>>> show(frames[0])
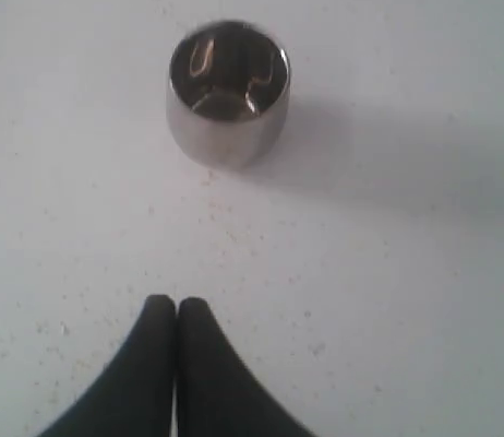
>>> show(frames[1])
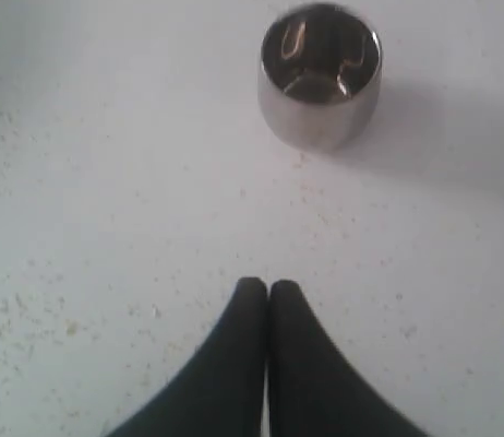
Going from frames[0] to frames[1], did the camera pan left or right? left
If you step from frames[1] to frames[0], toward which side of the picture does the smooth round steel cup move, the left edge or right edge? left edge
